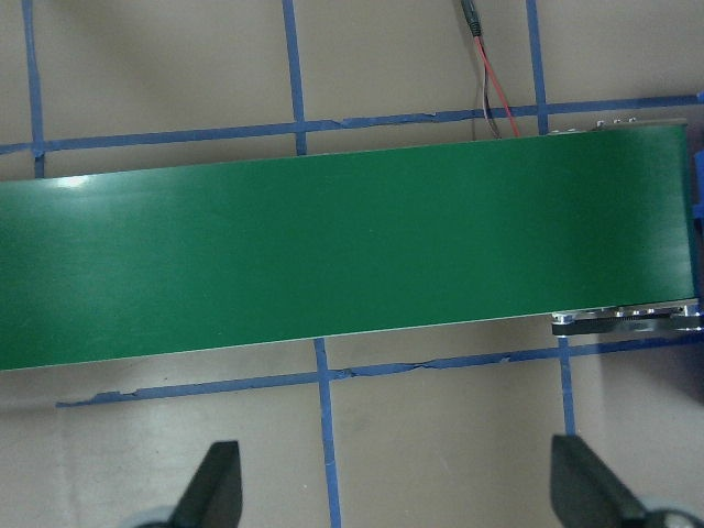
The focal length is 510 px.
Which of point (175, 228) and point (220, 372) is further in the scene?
point (220, 372)

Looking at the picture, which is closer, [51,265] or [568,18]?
[51,265]

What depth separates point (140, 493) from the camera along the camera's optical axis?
0.484 meters

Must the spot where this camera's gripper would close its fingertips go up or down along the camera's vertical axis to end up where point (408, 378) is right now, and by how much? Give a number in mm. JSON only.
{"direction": "down", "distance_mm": 54}

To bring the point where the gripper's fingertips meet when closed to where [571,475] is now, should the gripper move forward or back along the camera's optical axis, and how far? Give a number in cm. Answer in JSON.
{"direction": "back", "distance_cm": 2.9}

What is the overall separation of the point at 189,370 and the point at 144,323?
0.303 ft

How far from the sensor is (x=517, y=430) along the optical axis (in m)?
0.506

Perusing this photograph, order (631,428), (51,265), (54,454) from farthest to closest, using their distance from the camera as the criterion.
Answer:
(631,428) > (54,454) > (51,265)

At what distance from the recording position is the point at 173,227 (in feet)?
1.355

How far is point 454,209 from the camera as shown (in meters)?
0.427

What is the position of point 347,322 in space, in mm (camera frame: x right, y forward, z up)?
(-6, 420, -48)

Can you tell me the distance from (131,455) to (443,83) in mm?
465

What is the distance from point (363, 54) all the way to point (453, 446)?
39.0cm

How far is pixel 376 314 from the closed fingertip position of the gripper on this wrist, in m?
0.262

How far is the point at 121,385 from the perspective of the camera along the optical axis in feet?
1.581

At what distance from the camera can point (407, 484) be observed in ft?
1.640

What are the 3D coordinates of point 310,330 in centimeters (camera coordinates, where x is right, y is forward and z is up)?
(-3.6, 41.8, -5.4)

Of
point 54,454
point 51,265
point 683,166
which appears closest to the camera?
point 51,265

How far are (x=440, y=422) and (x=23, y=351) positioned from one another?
14.58 inches

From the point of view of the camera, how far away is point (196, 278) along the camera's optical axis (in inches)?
16.29

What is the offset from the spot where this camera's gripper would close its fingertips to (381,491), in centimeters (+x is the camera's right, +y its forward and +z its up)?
(1.4, 33.8, -16.4)

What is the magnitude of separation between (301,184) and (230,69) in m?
0.154

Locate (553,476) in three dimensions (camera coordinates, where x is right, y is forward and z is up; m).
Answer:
(0.056, 0.144, -0.060)

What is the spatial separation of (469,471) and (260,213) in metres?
0.322

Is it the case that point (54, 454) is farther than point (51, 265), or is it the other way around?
point (54, 454)

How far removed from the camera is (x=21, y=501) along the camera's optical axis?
0.477 m

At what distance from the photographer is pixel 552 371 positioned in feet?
1.663
